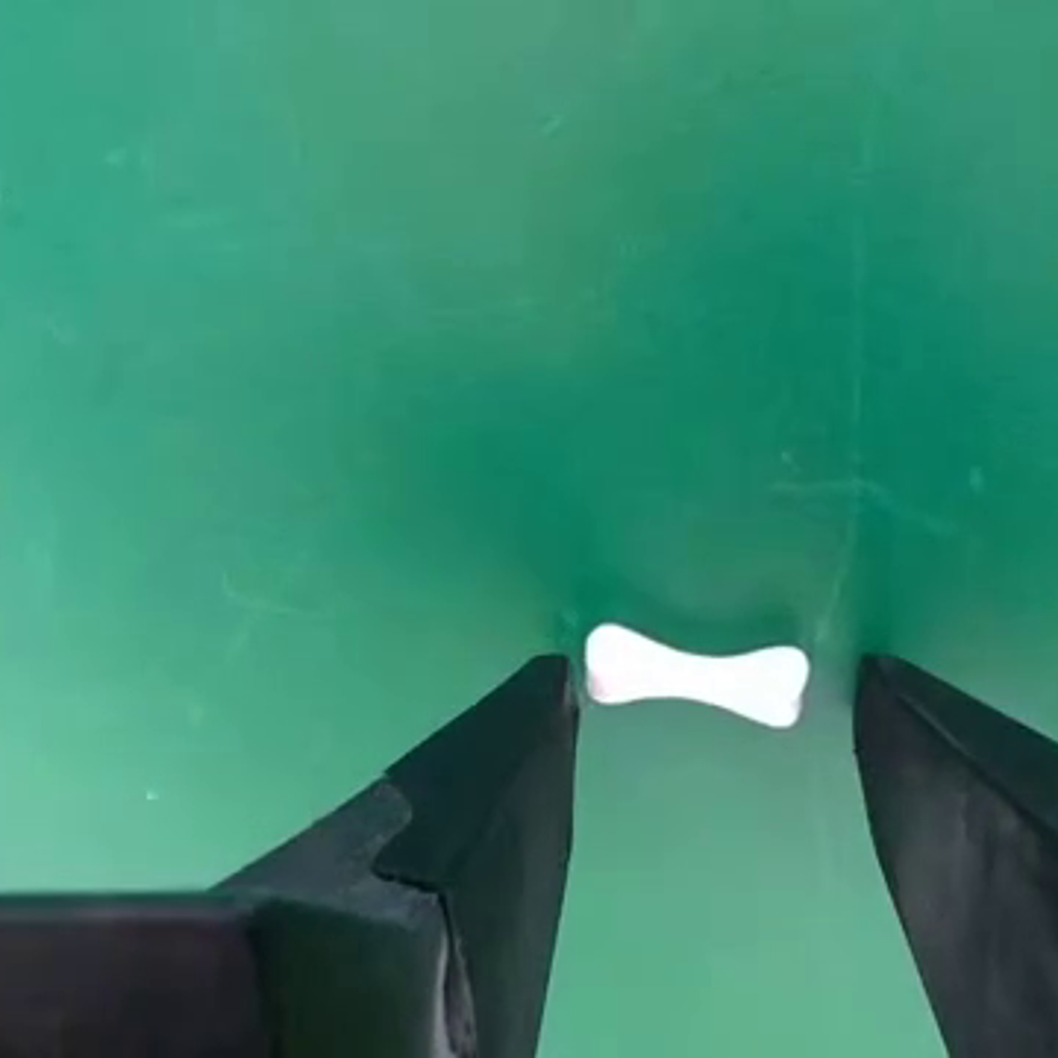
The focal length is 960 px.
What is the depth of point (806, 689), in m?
0.105
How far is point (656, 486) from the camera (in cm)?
10.1
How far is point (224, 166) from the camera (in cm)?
9.7
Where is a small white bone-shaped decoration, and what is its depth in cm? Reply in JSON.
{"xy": [700, 677], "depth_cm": 10.7}
